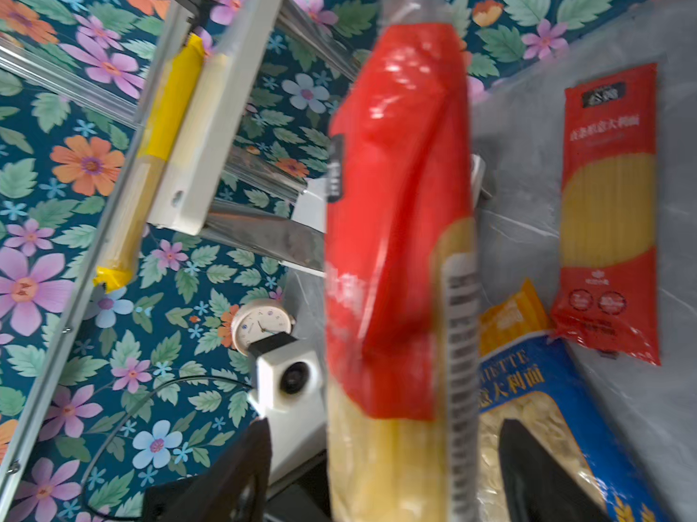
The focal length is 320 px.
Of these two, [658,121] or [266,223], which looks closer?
[266,223]

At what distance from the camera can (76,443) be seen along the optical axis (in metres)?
0.664

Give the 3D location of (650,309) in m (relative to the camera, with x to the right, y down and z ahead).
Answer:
(0.264, 0.040, 0.250)

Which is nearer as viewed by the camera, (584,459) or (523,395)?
(584,459)

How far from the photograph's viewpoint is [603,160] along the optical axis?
302 millimetres

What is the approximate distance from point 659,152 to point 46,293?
3.171 ft

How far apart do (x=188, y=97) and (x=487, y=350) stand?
45.2 cm

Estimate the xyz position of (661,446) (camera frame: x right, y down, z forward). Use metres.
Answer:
(0.261, 0.146, 0.239)

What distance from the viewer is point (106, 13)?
535 mm

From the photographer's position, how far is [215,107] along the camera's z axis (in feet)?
0.735

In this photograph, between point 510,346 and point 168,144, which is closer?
point 510,346

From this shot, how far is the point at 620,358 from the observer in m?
0.274

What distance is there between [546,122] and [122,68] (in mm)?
749

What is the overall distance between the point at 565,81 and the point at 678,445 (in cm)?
40.0

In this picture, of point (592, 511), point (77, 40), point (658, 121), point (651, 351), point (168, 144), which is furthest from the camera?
point (77, 40)

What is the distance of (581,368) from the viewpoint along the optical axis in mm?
297

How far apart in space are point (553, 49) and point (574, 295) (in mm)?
356

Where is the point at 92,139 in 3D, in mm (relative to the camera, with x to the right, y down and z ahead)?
(-534, -242, 725)

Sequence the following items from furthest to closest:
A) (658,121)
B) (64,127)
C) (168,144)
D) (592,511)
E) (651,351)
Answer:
1. (64,127)
2. (168,144)
3. (658,121)
4. (651,351)
5. (592,511)

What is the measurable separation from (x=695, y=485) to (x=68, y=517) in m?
0.922

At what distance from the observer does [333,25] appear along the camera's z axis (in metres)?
0.478

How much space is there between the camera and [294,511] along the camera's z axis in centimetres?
17.3

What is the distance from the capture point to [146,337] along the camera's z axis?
748mm
